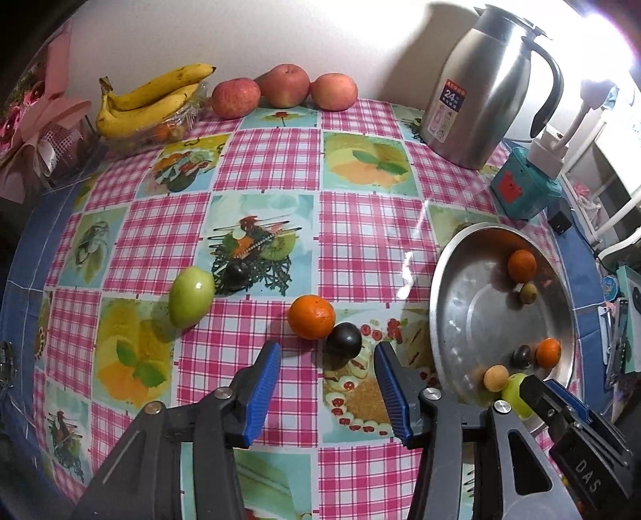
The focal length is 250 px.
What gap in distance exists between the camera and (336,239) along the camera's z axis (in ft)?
0.77

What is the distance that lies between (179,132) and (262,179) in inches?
7.34

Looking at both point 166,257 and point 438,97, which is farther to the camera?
point 438,97

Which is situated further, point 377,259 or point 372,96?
point 372,96

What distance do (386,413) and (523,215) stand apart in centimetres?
32.4

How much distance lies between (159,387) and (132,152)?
14.64 inches

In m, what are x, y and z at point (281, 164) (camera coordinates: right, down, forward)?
(-0.052, -0.140, 0.268)

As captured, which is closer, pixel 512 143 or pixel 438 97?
pixel 438 97

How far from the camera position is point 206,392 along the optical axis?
0.575 ft

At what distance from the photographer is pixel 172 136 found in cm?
27.4

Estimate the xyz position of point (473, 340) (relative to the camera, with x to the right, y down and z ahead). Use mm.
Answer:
(148, 59, 207)

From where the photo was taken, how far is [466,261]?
230 millimetres

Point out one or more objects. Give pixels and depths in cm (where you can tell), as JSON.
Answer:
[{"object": "green fruit", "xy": [190, 297], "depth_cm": 17.2}, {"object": "steel jug", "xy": [481, 92]}, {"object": "teal box", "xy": [525, 187], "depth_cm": 22.4}]

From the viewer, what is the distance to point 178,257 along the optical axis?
0.22 meters

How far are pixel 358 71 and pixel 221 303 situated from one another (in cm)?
42.2

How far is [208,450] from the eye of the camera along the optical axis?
4.9 cm

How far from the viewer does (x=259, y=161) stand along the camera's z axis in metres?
0.27

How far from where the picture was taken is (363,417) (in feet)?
0.58
